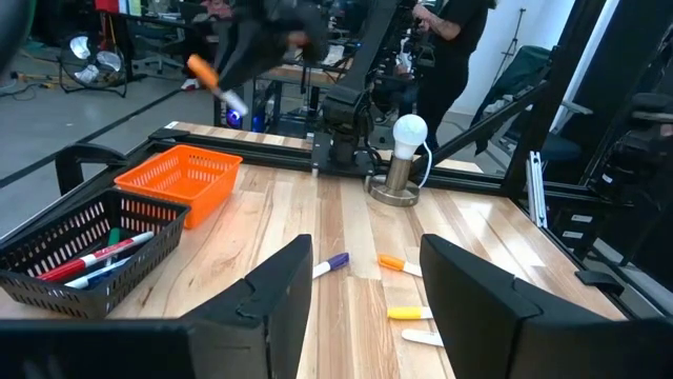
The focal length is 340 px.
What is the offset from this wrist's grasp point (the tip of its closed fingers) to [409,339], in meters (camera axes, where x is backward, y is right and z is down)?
(-0.238, 0.062, 0.131)

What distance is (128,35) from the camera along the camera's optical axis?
365.1 centimetres

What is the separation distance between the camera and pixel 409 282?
42.9 centimetres

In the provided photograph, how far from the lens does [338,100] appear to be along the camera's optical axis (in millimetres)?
607

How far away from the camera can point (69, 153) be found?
1.702ft

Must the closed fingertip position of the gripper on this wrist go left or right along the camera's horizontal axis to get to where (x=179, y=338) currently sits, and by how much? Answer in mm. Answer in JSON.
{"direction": "left", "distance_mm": 27}

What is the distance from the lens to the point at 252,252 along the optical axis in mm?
435

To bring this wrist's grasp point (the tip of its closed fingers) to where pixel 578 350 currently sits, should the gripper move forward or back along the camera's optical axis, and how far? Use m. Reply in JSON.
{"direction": "back", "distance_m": 0.063}

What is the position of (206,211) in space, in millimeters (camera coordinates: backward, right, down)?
(-473, -184, 26)

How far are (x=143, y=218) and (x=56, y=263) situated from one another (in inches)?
3.73

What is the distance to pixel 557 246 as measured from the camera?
566 mm

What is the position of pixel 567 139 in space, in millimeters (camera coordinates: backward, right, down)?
(-2476, 1677, -390)

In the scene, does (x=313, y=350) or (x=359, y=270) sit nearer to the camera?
(x=313, y=350)

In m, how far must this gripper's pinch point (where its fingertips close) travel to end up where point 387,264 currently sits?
0.353

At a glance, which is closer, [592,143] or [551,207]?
[551,207]

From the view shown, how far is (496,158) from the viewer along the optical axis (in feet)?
9.325

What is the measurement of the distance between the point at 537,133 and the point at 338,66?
1.399m

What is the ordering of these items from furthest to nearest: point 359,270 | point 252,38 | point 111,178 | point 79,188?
1. point 111,178
2. point 79,188
3. point 359,270
4. point 252,38

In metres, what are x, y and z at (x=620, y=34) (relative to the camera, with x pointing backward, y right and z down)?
(-2.232, 1.869, -1.048)

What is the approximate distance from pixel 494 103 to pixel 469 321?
2.670 metres

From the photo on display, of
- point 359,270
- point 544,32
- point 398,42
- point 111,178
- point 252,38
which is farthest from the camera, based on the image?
point 544,32

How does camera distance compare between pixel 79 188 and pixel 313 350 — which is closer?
pixel 313 350

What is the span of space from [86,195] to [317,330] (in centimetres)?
37.4

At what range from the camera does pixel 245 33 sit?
1.191ft

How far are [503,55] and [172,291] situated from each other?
4.125 metres

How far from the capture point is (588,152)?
2364mm

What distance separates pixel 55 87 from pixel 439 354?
14.882ft
